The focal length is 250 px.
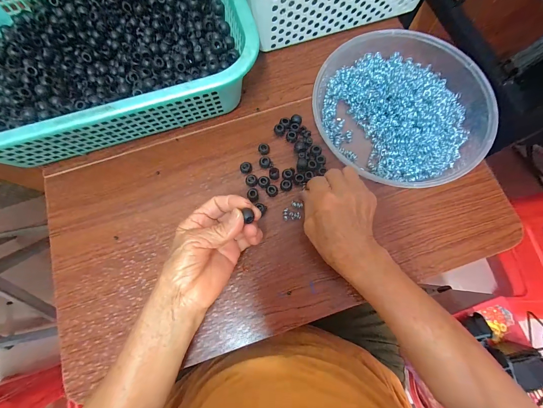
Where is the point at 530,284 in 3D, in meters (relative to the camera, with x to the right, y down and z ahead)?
(0.698, 0.216, 0.662)

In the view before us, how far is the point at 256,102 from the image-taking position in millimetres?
361

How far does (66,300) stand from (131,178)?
0.547 ft

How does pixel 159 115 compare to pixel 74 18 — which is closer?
pixel 159 115

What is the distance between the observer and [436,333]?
0.232 meters

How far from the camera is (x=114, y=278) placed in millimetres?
303

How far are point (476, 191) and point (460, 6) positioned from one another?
0.348m

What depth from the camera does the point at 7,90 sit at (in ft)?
0.981

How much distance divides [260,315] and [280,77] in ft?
1.104

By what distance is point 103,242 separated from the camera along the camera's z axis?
0.312m

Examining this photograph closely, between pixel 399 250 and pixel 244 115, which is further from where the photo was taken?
pixel 244 115

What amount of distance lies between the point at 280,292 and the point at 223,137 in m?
0.222

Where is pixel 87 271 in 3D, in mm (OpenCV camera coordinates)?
(-229, 84, 306)

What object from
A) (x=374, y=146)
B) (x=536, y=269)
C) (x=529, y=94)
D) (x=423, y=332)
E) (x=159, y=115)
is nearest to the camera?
(x=423, y=332)

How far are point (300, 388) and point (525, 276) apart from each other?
78.6cm

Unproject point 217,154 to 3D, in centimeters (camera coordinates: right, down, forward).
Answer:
(-7.6, -6.9, 34.3)

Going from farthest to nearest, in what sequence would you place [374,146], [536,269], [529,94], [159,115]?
[536,269]
[529,94]
[374,146]
[159,115]

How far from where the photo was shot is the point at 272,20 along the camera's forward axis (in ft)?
1.074

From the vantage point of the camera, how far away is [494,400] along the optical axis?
0.211 meters

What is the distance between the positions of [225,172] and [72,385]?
29.7 centimetres

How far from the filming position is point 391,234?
310mm

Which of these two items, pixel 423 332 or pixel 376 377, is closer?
pixel 423 332

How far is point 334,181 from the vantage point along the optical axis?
26.9 cm
